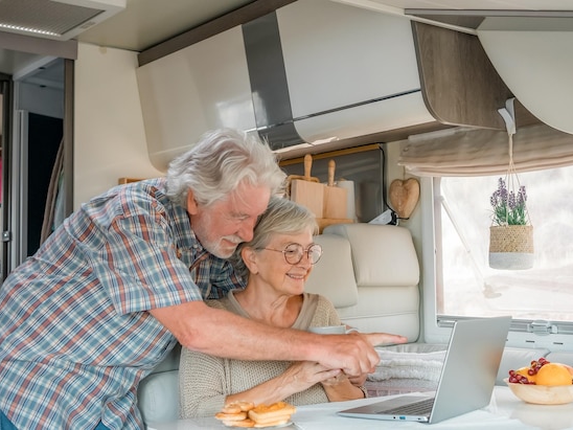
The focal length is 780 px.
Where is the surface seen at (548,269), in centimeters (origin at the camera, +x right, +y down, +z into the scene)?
(104, 21, 307)

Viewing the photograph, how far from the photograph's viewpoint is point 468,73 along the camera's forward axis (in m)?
2.75

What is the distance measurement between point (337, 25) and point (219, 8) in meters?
0.74

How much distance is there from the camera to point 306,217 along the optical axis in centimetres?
216

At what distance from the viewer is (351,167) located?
11.8 ft

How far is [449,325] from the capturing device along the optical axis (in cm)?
336

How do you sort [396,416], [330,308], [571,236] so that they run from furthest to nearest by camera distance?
[571,236] → [330,308] → [396,416]

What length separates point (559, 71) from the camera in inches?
97.4

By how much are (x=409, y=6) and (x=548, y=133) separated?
3.15ft

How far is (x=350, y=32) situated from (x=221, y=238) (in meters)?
1.09

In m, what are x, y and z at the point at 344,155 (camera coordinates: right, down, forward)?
(0.27, -0.28, 3.64)

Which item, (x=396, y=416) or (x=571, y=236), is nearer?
(x=396, y=416)

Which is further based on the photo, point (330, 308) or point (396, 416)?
point (330, 308)

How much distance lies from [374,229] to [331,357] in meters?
1.55

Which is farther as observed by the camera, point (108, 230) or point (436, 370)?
point (436, 370)

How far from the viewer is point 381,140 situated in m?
3.50

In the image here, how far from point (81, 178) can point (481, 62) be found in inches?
74.9

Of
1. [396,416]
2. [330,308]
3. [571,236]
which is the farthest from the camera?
[571,236]

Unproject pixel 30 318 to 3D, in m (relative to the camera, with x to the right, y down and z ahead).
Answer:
(-0.62, 0.25, 1.87)

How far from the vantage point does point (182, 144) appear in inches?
144

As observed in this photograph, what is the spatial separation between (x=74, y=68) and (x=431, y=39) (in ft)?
6.00

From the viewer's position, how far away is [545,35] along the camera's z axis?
2.46 meters

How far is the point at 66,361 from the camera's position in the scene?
185 centimetres
